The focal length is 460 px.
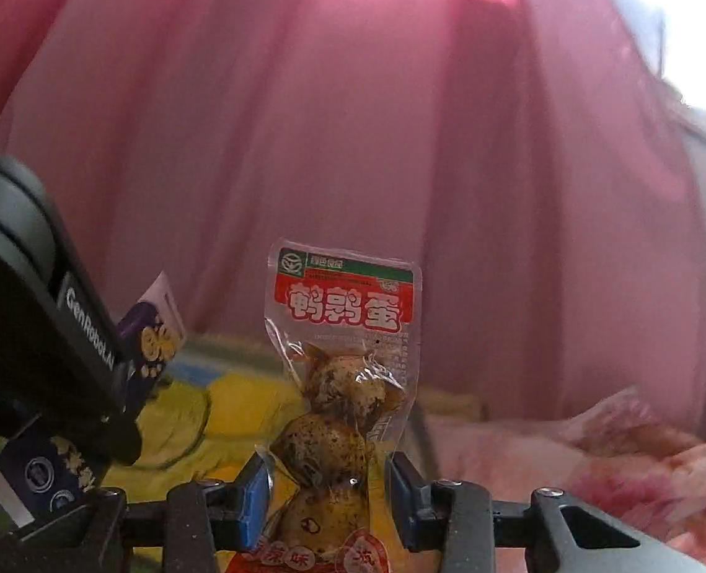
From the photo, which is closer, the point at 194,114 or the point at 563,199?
the point at 563,199

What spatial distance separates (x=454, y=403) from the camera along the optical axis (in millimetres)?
499

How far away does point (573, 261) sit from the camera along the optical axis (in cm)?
36.6

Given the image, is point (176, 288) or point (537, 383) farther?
point (176, 288)

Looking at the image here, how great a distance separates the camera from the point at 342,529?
120 mm

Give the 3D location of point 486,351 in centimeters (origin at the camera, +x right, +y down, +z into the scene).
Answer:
(15.3, 7.1, 51.1)

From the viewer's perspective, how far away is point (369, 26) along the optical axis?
0.462 meters

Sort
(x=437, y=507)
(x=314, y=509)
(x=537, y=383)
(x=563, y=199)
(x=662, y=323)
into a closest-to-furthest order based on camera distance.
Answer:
(x=437, y=507) → (x=314, y=509) → (x=662, y=323) → (x=563, y=199) → (x=537, y=383)

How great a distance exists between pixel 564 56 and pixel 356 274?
33.8cm

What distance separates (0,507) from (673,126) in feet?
1.802

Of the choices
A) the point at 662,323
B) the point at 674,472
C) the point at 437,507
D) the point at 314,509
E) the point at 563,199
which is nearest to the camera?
the point at 437,507

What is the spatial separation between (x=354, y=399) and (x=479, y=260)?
0.395 m

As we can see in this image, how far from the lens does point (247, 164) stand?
50.0cm

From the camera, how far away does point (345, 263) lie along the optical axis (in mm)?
181

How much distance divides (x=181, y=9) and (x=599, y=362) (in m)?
0.614

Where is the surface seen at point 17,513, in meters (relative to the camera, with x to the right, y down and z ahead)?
(-0.115, 0.073, 0.113)

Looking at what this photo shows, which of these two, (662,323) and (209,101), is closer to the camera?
(662,323)

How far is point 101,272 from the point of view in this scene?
20.81 inches

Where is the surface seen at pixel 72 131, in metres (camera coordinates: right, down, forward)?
(-0.320, -0.194, 0.450)

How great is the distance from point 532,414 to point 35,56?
0.669 metres

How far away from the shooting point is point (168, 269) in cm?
52.9

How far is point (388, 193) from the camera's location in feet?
1.591

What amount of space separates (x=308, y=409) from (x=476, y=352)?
399 millimetres
